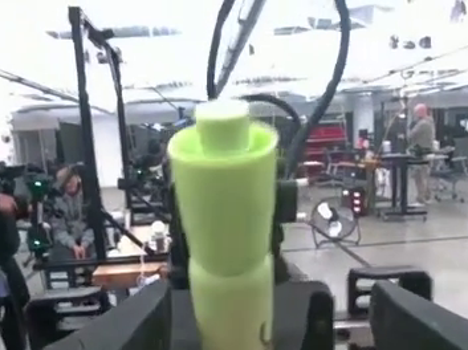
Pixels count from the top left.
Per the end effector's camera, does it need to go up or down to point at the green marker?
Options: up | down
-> up
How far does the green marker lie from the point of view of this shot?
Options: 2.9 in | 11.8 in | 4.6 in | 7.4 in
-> 2.9 in
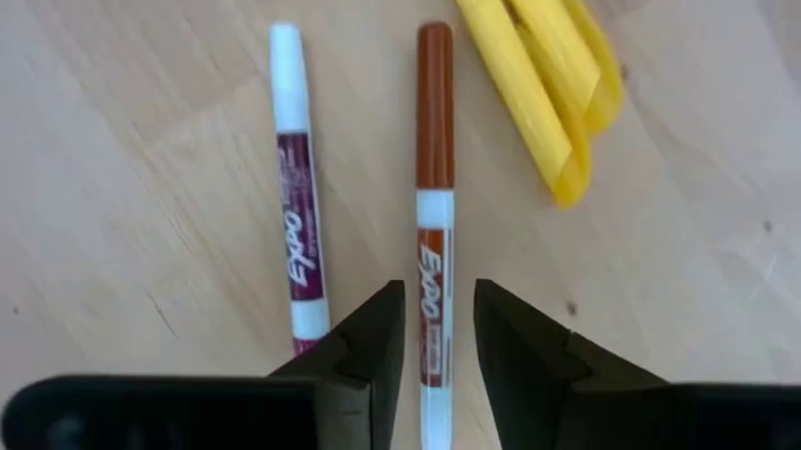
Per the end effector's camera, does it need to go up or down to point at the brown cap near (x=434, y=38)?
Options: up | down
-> up
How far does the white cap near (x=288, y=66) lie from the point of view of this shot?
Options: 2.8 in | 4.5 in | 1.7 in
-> 4.5 in
